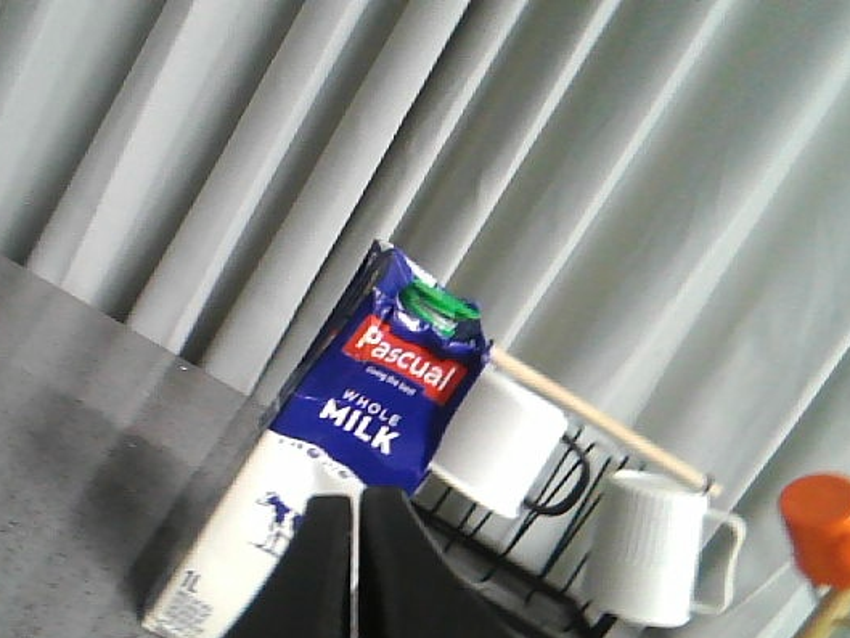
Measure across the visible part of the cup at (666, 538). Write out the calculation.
True size ≈ 10.7 cm
Edges: (649, 624), (678, 484)
Size in pixels = √((678 - 649)² + (624 - 484)²) = 143 px
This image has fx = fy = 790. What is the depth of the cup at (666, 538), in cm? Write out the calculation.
Depth = focal length · true size / size in pixels = 790 · 10.7 / 143 = 59.1 cm
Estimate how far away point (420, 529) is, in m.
0.102
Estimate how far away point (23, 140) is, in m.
0.737
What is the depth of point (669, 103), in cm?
78.5
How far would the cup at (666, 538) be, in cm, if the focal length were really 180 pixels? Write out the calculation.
Depth = focal length · true size / size in pixels = 180 · 10.7 / 143 = 13.5 cm
